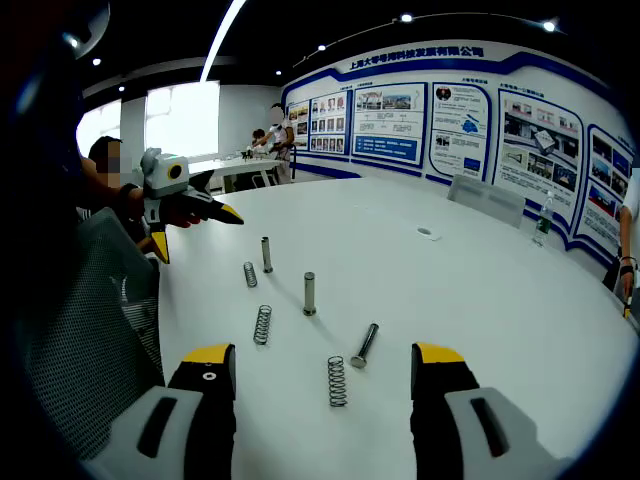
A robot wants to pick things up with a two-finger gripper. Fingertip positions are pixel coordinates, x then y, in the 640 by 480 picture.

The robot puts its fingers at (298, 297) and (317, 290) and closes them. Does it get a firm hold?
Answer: Yes

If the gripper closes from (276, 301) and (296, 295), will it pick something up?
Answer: No

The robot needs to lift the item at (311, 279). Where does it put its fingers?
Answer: [[295, 308], [322, 284]]

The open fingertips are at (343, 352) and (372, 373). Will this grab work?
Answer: Yes

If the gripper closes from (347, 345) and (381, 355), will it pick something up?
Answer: Yes

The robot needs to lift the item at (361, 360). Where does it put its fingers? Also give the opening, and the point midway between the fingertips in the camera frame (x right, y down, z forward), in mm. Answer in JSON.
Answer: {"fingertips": [[361, 372], [371, 321]], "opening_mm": 75, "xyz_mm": [48, 107, 212]}

